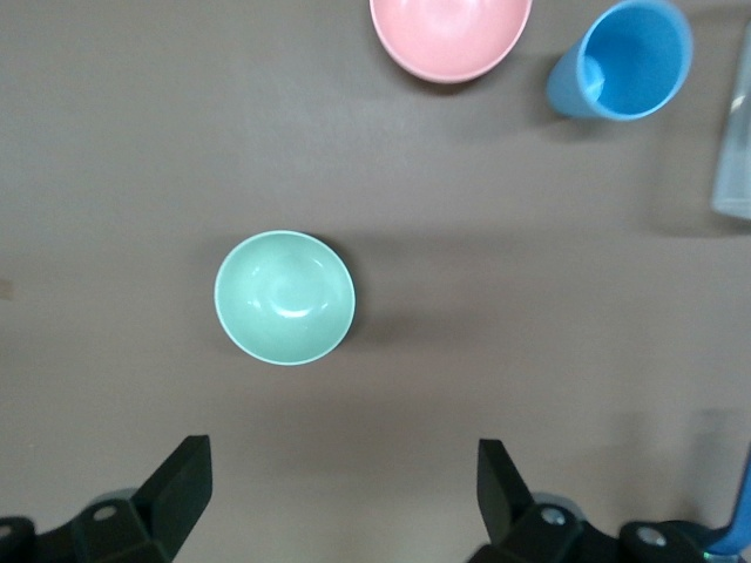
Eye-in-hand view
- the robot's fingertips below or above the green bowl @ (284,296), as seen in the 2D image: below
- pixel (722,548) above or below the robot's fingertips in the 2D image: below
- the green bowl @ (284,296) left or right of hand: left
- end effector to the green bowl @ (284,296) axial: 32.1 centimetres
